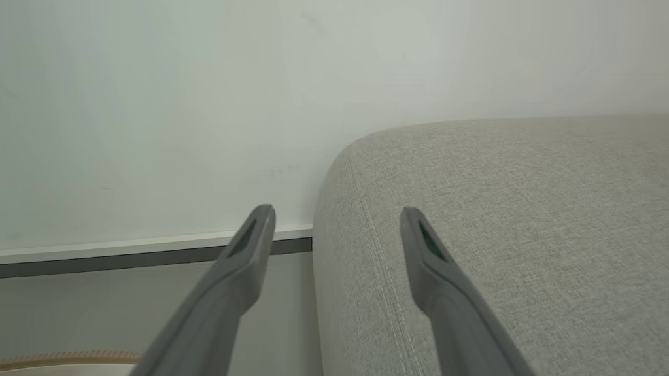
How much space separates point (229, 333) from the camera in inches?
2.91

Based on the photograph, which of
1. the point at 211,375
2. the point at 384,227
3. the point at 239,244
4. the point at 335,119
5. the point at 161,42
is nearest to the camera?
the point at 211,375

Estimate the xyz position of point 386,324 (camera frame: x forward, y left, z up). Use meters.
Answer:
(0.200, -0.033, -0.087)

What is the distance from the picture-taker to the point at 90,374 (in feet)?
1.138

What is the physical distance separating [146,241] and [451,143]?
554 mm

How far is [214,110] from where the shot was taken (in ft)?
1.552

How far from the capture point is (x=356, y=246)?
26.3 cm

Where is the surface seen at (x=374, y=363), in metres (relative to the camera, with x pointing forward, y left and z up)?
(0.192, -0.024, -0.108)

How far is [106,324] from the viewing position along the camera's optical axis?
515 millimetres

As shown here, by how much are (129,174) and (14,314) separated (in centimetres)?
32.0

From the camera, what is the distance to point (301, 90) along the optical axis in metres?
0.472

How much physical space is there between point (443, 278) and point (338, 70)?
43.1cm

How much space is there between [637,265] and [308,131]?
42.3cm

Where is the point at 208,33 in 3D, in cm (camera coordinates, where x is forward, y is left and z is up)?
(41.5, 16.3, 19.9)

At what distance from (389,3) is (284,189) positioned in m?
0.330

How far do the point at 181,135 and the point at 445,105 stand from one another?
0.417m

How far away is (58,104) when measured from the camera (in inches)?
17.16

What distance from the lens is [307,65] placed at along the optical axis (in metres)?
0.454

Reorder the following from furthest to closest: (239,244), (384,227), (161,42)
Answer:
(161,42) > (384,227) > (239,244)

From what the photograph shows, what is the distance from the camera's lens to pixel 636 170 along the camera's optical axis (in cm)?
25.3

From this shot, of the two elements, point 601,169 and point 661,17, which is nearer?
point 601,169

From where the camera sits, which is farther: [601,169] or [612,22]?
[612,22]

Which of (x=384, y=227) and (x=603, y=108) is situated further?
(x=603, y=108)
